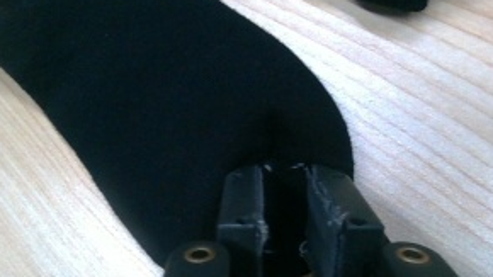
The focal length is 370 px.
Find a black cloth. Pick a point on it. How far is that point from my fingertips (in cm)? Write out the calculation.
Where the fingertips would meet: at (276, 203), depth ~ 11.2 cm
Black cloth: at (177, 96), depth ~ 12.4 cm
Ahead = object depth - fingertip depth = 12.4 - 11.2 = 1.2 cm
Right of the fingertips ~ -3.2 cm
Down from the fingertips ~ -3.5 cm
Straight-line distance = sqrt(ahead**2 + right**2 + down**2) = sqrt(1.2**2 + (-3.2)**2 + (-3.5)**2) = 4.9 cm
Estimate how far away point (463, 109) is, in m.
0.113
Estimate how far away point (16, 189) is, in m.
0.140
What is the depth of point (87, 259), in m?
0.124
